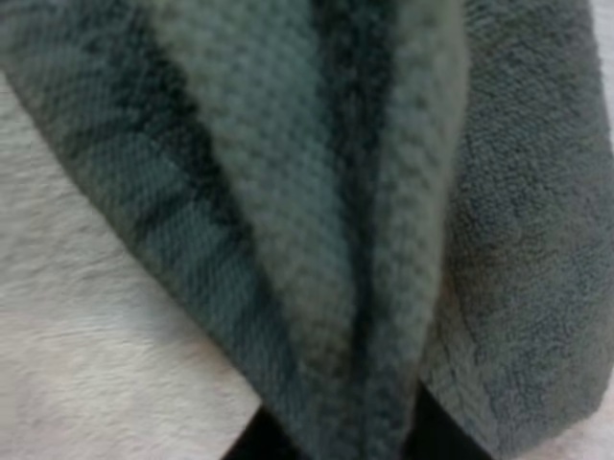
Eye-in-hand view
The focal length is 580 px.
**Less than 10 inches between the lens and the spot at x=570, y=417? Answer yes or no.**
Yes

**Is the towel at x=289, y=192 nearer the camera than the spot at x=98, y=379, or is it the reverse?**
The towel at x=289, y=192

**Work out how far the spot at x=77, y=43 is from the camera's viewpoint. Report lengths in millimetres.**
Roughly 106 millimetres

